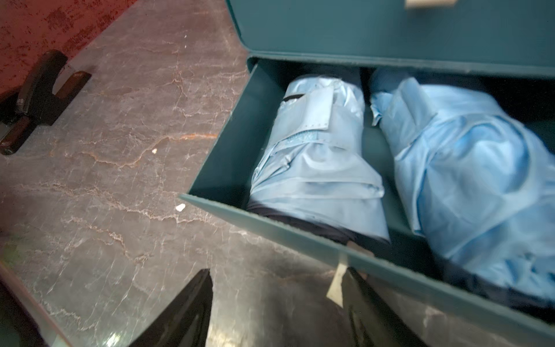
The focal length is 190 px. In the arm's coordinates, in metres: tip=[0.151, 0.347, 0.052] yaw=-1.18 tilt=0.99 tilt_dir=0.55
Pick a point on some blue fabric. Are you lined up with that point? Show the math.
Blue fabric: pixel (475, 166)
Spot straight below the gripper: (290, 282)
Error right in the image: about 0.096 m
Error up in the image: about 0.043 m
Image right, in the arm's axes = (cos(yaw), sin(yaw)) = (cos(-1.18), sin(-1.18)) = (0.381, -0.925)
Image up, in the arm's axes = (-sin(yaw), cos(yaw)) = (0.925, 0.381)
Move = error right * image right + error up * image up = 0.096 * (0.381, -0.925) + 0.043 * (0.925, 0.381) = (0.076, -0.072) m
New position = tip + move = (0.151, 0.347) + (0.076, -0.072) = (0.227, 0.275) m
Distance to move = sqrt(0.076^2 + (-0.072)^2) = 0.105 m
Lined up (within 0.02 m)? 0.105 >= 0.02, so no
